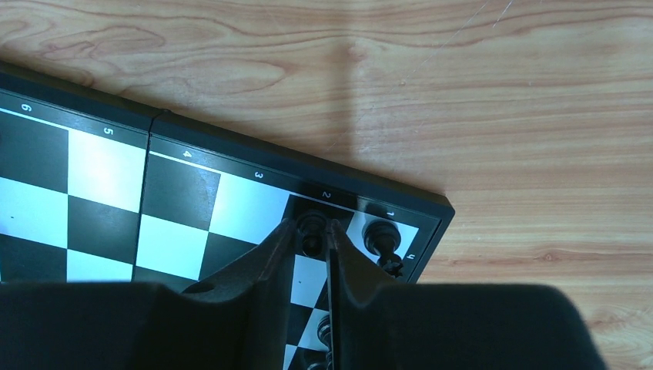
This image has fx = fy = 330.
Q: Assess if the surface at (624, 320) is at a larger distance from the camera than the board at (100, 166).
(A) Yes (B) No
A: A
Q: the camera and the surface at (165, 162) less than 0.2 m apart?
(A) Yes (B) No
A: A
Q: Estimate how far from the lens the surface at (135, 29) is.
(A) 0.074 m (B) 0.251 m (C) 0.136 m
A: C
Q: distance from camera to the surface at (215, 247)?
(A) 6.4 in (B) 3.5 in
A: A
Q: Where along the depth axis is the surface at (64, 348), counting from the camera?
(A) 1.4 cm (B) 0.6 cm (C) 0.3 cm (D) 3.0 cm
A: D
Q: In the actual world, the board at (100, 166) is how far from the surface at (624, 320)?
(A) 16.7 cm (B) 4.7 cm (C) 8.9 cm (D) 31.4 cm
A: D
